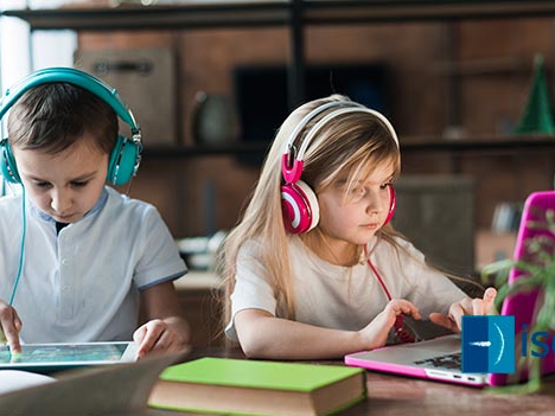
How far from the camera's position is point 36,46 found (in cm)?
465

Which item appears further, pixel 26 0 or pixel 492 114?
pixel 492 114

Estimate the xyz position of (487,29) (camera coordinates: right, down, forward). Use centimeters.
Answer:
(130, -111, 550)

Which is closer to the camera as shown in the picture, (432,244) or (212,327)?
(212,327)

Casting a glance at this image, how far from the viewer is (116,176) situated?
144cm

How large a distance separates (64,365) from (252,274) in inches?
14.7

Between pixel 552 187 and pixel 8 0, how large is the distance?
300cm

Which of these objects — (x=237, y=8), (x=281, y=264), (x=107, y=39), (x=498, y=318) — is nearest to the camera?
(x=498, y=318)

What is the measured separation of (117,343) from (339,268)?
1.40ft

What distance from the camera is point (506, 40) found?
550cm

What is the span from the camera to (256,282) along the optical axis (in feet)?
4.40

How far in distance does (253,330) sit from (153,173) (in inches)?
168

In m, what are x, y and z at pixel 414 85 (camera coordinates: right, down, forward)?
(0.87, -0.77, 5.60)

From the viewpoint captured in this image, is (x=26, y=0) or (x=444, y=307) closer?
(x=444, y=307)

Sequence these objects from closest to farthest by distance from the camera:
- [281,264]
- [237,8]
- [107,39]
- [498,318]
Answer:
[498,318] < [281,264] < [237,8] < [107,39]

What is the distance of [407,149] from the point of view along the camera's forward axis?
8.78 ft

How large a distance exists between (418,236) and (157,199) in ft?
10.1

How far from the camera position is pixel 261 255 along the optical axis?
1.40 metres

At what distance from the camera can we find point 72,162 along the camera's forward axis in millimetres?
1353

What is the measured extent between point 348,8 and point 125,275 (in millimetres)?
1315

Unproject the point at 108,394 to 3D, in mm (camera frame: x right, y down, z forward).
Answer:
(-146, 161, 763)

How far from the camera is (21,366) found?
1.07m

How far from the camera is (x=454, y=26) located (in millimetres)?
5546
